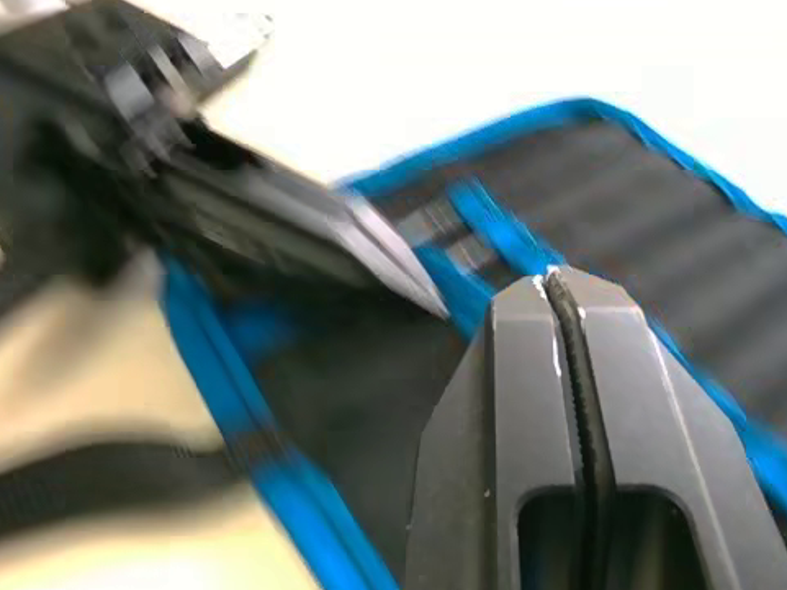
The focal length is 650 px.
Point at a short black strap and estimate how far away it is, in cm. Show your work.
Position in the image: (118, 476)
Edge pixels: (112, 442), (125, 511)
Size in pixels = sqrt((125 - 112)^2 + (511 - 442)^2) = 70 px
Real size: about 1.4 cm
Distance = focal length * real size / size in pixels = 650 * 1.4 / 70 = 13.0 cm
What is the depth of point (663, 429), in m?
0.063
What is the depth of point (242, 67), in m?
0.165
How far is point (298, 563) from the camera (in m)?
0.121
